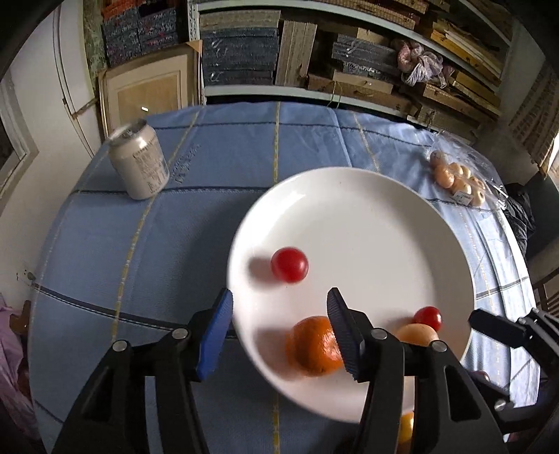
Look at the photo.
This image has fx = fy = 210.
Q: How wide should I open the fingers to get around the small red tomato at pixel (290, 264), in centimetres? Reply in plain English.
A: The small red tomato at pixel (290, 264) measures 3.0cm across.
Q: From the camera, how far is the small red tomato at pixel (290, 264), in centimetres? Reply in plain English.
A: From the lens, the small red tomato at pixel (290, 264) is about 16.7cm away.
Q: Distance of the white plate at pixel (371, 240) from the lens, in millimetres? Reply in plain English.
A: Looking through the camera, the white plate at pixel (371, 240) is about 217mm away.
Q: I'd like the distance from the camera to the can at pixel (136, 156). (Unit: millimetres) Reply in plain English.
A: Seen from the camera, the can at pixel (136, 156) lies at a depth of 180mm.
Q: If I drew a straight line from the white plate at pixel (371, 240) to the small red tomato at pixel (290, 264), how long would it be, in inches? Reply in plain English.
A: The white plate at pixel (371, 240) and the small red tomato at pixel (290, 264) are 4.1in apart.
